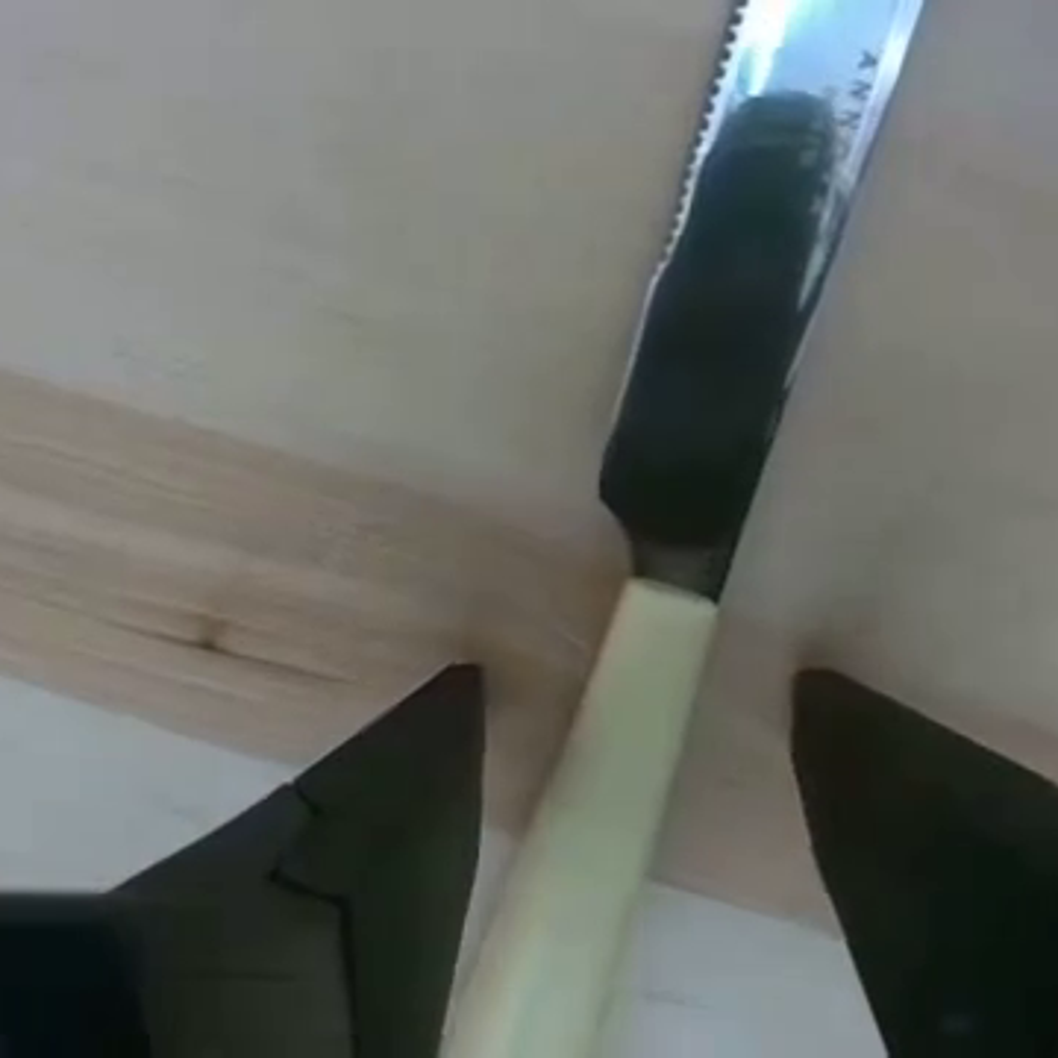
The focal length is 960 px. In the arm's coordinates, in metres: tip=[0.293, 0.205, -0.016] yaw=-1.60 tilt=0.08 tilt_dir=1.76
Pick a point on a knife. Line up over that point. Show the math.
Knife: at (721, 324)
Going straight down, the gripper lands at: (643, 695)
Error right in the picture ≈ 0.005 m
Error up in the picture ≈ 0.043 m
Picture right, in the arm's axes = (cos(yaw), sin(yaw)) = (cos(-1.60), sin(-1.60)) = (-0.029, -1.000)
Picture up, in the arm's axes = (-sin(yaw), cos(yaw)) = (1.000, -0.029)
Move = error right * picture right + error up * picture up = 0.005 * (-0.029, -1.000) + 0.043 * (1.000, -0.029) = (0.043, -0.006) m
Target = tip + move = (0.293, 0.205) + (0.043, -0.006) = (0.336, 0.199) m
Distance to move = sqrt(0.043^2 + (-0.006)^2) = 0.043 m
Lined up to begin with (within 0.02 m)? 0.043 >= 0.02, so no
